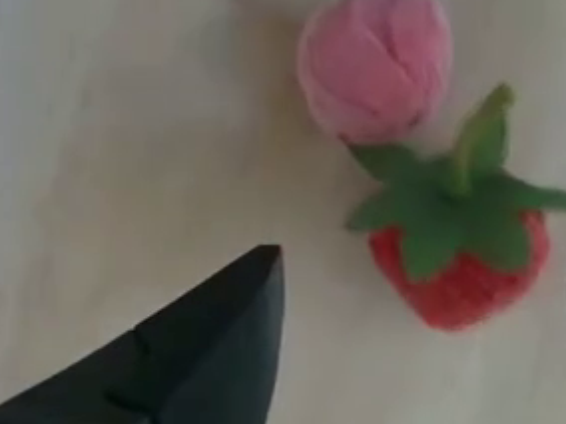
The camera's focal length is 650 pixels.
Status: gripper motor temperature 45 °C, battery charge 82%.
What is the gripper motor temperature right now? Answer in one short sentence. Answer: The gripper motor temperature is 45 °C.
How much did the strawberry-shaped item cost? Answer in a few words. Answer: Can't tell from the photo.
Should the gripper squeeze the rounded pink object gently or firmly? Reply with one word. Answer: Gently
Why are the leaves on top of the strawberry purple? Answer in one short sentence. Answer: The strawberry's leaves are green, not purple.
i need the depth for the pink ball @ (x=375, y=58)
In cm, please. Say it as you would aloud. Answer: ten centimetres
